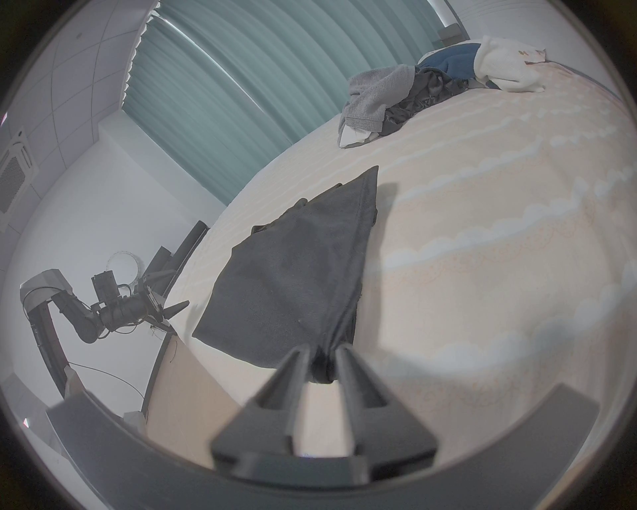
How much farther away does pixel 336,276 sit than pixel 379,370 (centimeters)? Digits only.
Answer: 5.4
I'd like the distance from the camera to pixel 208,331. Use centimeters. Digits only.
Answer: 23.5
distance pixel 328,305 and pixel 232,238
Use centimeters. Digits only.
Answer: 48.7
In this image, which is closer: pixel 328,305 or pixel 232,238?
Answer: pixel 328,305
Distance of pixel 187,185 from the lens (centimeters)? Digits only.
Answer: 206.8
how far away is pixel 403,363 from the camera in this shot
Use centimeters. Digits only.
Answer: 8.4
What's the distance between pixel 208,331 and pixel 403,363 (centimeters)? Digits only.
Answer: 27.9
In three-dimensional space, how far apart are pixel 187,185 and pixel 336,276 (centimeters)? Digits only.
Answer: 293.4
